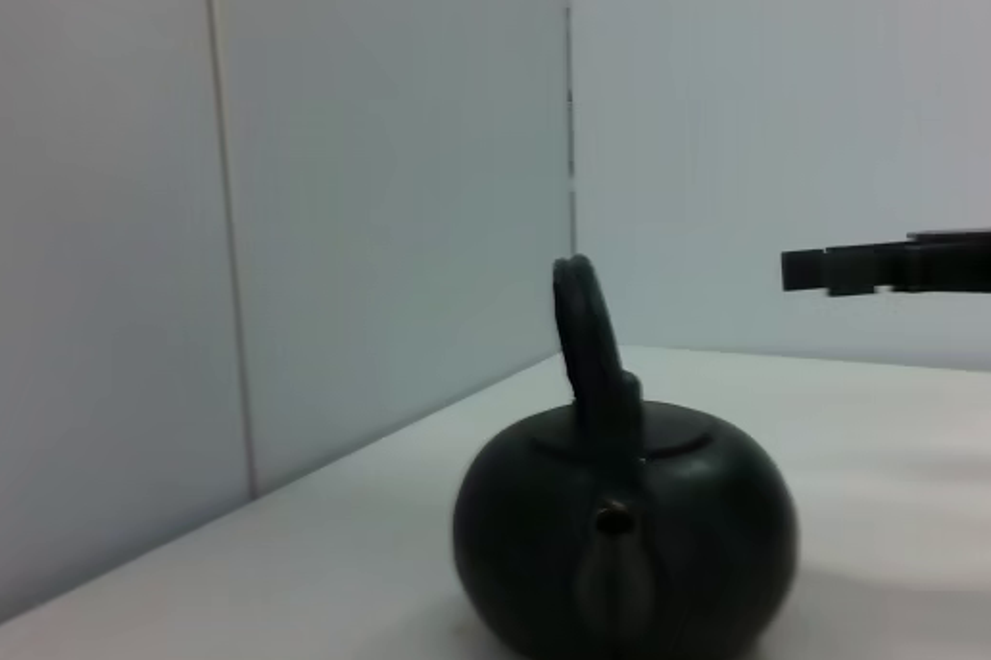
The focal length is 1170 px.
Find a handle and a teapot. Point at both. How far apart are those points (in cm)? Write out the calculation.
Handle: at (588, 336), depth ≈ 42.0 cm
Teapot: at (625, 542), depth ≈ 41.0 cm
Gap in the image plane ≈ 7.3 cm
Depth gap = 42.0 − 41.0 = 1.0 cm
Distance = √(gap in the image plane² + depth gap²) = √(7.3² + 1.0²) = 7.4 cm
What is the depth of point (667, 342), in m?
0.93
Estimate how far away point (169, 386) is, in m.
0.61
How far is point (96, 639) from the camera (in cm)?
50.5
